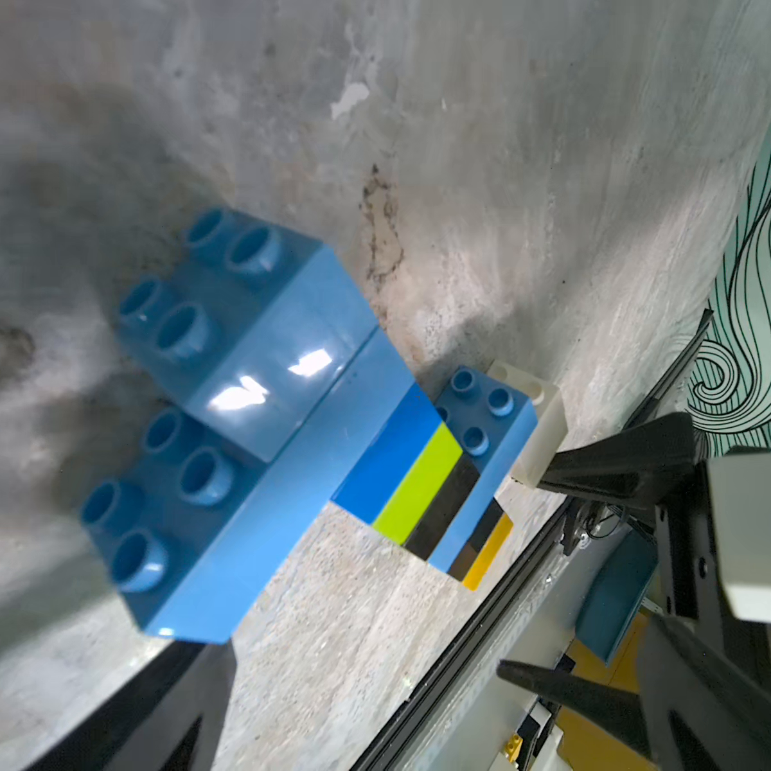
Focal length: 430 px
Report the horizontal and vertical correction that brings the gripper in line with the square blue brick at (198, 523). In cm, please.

left 4.1 cm, up 3.5 cm

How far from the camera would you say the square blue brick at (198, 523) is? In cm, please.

approximately 7.5 cm

